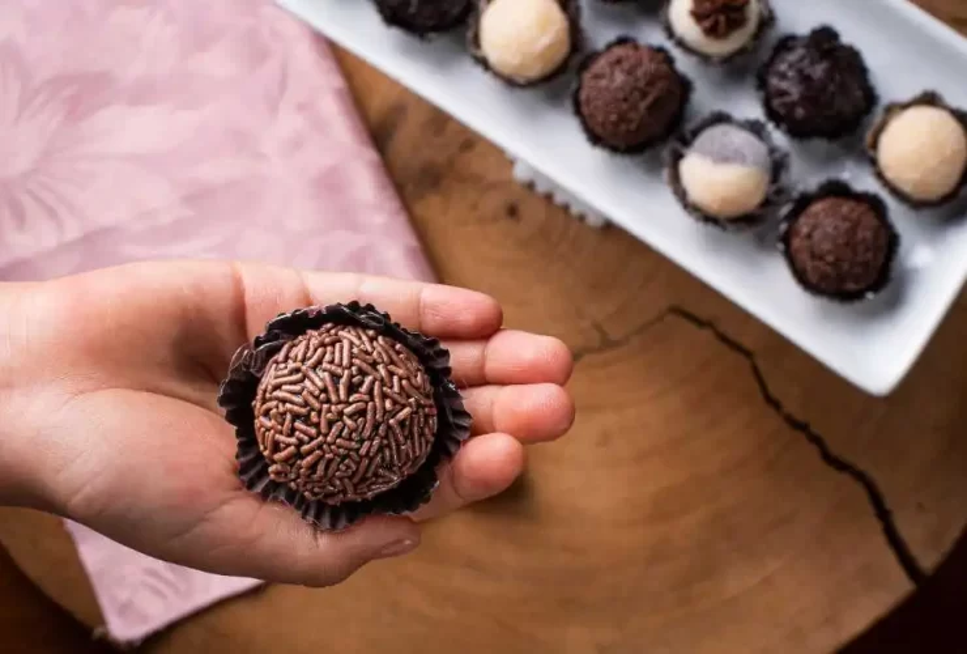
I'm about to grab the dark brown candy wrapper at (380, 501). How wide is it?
The dark brown candy wrapper at (380, 501) is roughly 0.054 m across.
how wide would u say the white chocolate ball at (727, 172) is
The estimated width of the white chocolate ball at (727, 172) is 0.025 m.
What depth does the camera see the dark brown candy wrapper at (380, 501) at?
The image puts the dark brown candy wrapper at (380, 501) at a depth of 0.394 m.
